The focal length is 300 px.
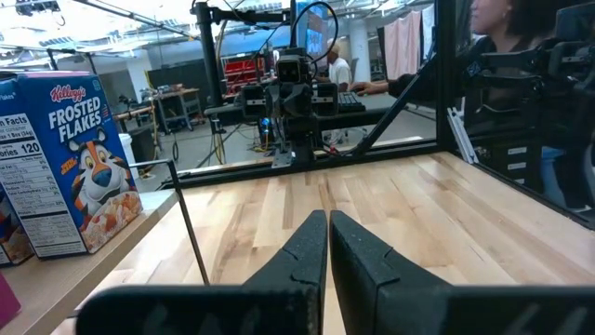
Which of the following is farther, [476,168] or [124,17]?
[124,17]

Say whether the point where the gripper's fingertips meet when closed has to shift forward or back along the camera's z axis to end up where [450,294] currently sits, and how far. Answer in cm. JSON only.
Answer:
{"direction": "back", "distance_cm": 7.4}

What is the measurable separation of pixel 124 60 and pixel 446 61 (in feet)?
16.889

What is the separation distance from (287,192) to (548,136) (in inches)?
26.08

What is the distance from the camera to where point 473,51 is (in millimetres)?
708

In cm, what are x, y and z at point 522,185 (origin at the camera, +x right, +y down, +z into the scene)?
(38.6, 2.6, 51.9)

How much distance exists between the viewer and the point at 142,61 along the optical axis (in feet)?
15.228

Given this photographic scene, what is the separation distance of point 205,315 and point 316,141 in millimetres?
767

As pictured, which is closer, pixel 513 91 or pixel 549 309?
pixel 549 309

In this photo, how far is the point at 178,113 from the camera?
5.131m

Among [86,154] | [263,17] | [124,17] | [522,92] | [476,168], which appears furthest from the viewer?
[124,17]

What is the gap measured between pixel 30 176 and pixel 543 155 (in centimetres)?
97.0

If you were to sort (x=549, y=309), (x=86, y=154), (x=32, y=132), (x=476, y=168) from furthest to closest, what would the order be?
(x=476, y=168)
(x=86, y=154)
(x=32, y=132)
(x=549, y=309)

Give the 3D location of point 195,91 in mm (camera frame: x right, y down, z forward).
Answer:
(-1700, -1280, 4887)

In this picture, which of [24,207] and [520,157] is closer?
[24,207]

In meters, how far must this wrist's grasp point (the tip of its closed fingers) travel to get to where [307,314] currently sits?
0.073

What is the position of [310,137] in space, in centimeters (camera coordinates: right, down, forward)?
(2.5, -8.4, 76.6)

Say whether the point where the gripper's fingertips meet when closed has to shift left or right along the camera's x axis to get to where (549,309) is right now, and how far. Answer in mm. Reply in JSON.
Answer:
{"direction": "right", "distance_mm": 20}

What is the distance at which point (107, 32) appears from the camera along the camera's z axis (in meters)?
4.454

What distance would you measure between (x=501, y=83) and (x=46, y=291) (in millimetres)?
888

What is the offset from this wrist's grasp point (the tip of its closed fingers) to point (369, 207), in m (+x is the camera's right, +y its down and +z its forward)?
(0.114, 0.046, 0.429)

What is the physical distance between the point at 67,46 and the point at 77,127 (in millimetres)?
5652

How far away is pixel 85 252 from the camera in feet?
0.684

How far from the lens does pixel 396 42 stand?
443.5cm

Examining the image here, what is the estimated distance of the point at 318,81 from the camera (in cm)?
60.1

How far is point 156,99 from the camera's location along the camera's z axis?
188.51 inches

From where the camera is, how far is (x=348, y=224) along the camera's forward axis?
9.0 centimetres
